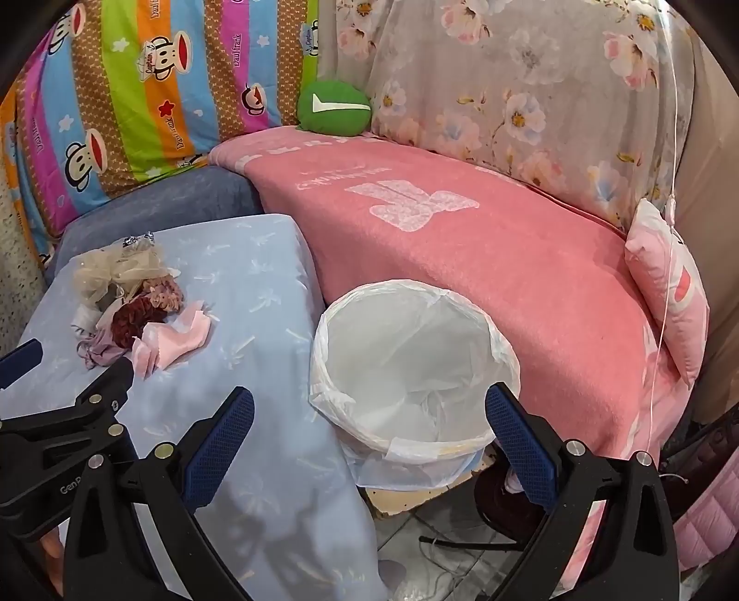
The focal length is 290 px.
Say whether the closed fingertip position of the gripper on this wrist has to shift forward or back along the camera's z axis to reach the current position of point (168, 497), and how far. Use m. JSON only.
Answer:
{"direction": "back", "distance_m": 0.083}

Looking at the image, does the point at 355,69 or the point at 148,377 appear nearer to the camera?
the point at 148,377

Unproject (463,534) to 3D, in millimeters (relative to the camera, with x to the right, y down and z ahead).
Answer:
(305, 736, 696)

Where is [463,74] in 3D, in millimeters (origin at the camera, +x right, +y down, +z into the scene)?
(321, -829, 706)

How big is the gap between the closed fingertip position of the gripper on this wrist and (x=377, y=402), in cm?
37.2

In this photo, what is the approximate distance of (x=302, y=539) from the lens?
17.7 centimetres

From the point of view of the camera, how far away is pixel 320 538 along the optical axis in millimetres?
179

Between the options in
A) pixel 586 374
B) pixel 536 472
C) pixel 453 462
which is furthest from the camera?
pixel 586 374

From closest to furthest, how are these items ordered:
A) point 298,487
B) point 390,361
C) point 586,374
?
point 298,487
point 586,374
point 390,361

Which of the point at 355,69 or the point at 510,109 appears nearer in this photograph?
the point at 510,109

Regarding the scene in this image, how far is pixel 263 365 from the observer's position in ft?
0.992

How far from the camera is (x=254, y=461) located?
222mm

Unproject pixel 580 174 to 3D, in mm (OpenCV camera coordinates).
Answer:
(646, -424, 634)

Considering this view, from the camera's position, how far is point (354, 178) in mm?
651

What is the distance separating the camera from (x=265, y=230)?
0.525m

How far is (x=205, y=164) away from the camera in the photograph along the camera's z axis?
94.9 cm

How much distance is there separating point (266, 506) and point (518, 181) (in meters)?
1.077

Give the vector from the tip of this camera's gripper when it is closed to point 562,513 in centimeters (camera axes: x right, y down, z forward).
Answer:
(4.4, 1.1, -8.7)

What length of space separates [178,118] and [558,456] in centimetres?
126.7

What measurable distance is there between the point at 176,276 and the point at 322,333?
0.964ft

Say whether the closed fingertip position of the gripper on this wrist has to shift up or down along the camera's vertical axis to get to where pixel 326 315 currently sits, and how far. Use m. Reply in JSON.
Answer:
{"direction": "up", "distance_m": 0.031}

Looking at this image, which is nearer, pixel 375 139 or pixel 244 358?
pixel 244 358

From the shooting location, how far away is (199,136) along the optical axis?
2.734ft

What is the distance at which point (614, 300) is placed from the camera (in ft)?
1.282

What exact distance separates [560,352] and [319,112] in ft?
4.271

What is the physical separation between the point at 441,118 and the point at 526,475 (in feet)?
3.800

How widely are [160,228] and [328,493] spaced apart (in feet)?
2.626
